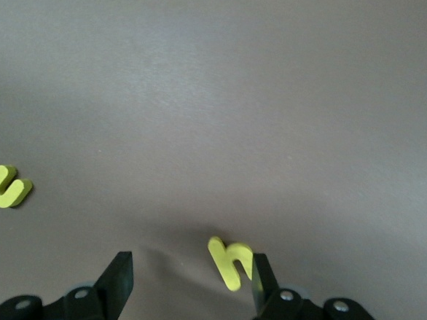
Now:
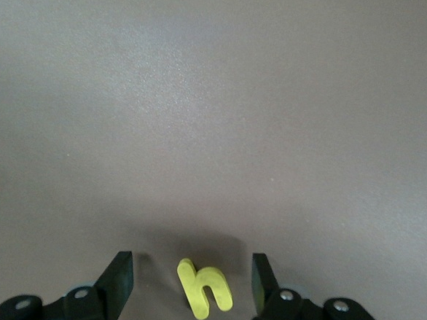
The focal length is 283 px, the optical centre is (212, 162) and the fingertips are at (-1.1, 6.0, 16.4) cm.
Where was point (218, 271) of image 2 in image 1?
[246, 246]
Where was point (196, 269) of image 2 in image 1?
[225, 245]
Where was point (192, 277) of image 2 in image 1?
[222, 252]
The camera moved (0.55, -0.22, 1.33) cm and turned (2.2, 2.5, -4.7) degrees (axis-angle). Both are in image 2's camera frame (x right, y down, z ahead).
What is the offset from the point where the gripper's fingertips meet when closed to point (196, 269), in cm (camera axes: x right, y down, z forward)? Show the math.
Same point in image 1: (225, 245)
Lens distortion: small
With the camera's turn undone = (225, 245) rotated by (-2.2, -2.5, 4.7) degrees = (205, 257)
Parallax in y = 257 − 269 = -12 px
Pixels from centre = 257 − 162 = 95 px
Depth = (focal length × move down − pixels from centre × move ahead) / parallax = (283 × (-0.22) − 95 × 1.33) / (-12) = (-62.26 − 126.35) / (-12) = -188.61 / (-12) = 15.7 cm
Right of the camera = (x − centre x) × depth / focal length = (196 − 212) × 15.7 / 283 = -0.9 cm
Down from the camera = (y − centre y) × depth / focal length = (269 − 162) × 15.7 / 283 = 5.9 cm
Offset = (right, down, depth) − fingertips = (-0.9, 5.9, 15.7) − (-1.1, 6.0, 16.4) = (0.2, -0.1, -0.7) cm
Would the fingertips close on that exact spot? yes
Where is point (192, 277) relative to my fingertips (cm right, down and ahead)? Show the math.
Same point in image 1: (222, 252)
Lens distortion: small
With the camera's turn undone = (222, 252) rotated by (-2.2, -2.5, 4.7) degrees = (202, 264)
Parallax in y = 264 − 277 = -13 px
Pixels from centre = 264 − 162 = 102 px
Depth = (focal length × move down − pixels from centre × move ahead) / parallax = (283 × (-0.22) − 102 × 1.33) / (-13) = (-62.26 − 135.66) / (-13) = -197.92 / (-13) = 15.2 cm
Right of the camera = (x − centre x) × depth / focal length = (192 − 212) × 15.2 / 283 = -1.1 cm
Down from the camera = (y − centre y) × depth / focal length = (277 − 162) × 15.2 / 283 = 6.2 cm
Offset = (right, down, depth) − fingertips = (-1.1, 6.2, 15.2) − (-1.1, 6.0, 16.4) = (0.0, 0.2, -1.2) cm
Would the fingertips close on that exact spot? yes
